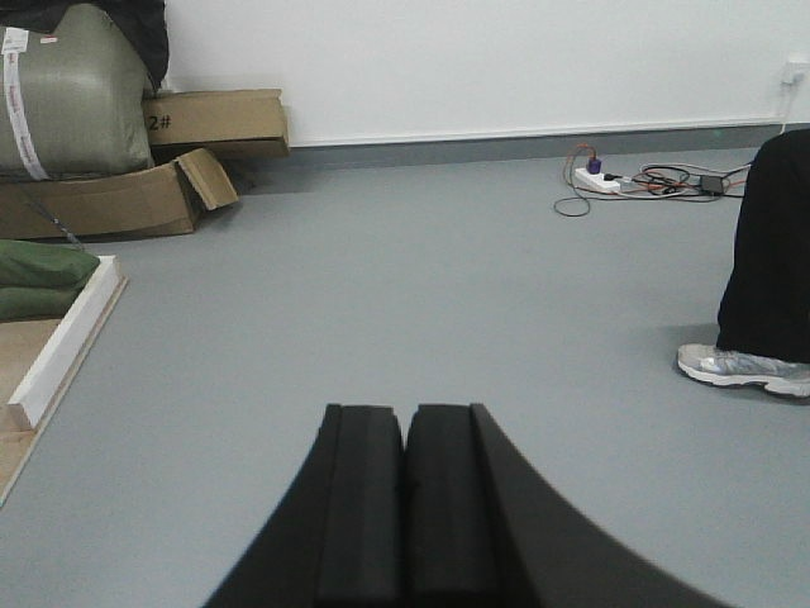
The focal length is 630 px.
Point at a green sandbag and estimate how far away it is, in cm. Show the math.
Pixel: (43, 278)
Edges: (49, 245), (49, 316)
Size in the image = 316 − 245 = 71 px
Actual size ≈ 19.7 cm
Distance = focal length × actual size ÷ size in the image = 630 × 19.7 ÷ 71 = 174.8 cm
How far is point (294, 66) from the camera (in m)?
2.48
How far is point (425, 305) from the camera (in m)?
1.80
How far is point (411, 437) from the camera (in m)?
0.12
